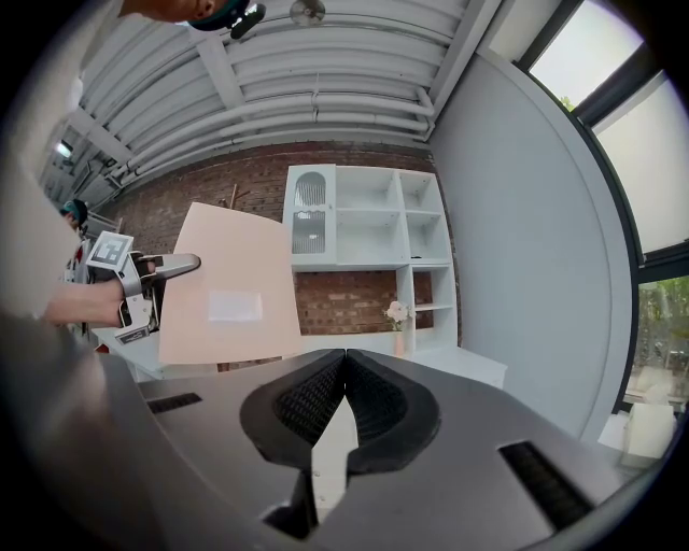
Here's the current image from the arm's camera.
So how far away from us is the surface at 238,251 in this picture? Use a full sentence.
From the look of it, the surface at 238,251 is 11.5 in from the camera.
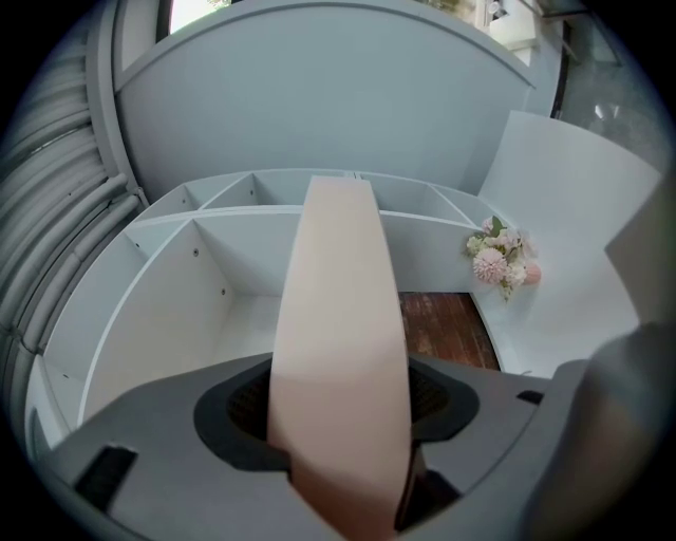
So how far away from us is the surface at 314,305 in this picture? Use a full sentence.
From the look of it, the surface at 314,305 is 3.5 in from the camera.
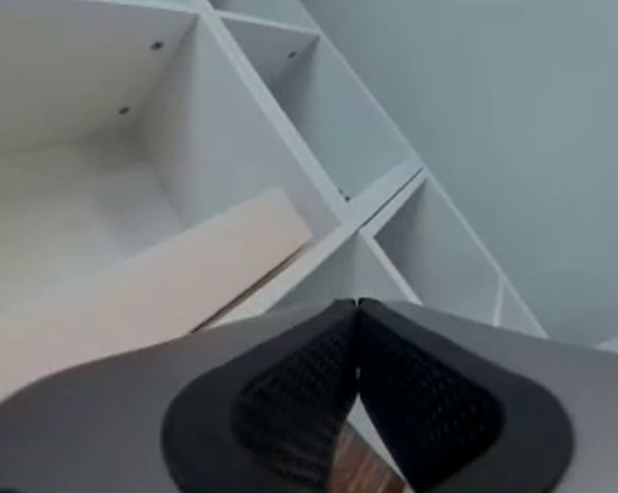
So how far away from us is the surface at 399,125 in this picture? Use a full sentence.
From the look of it, the surface at 399,125 is 34.8 in from the camera.
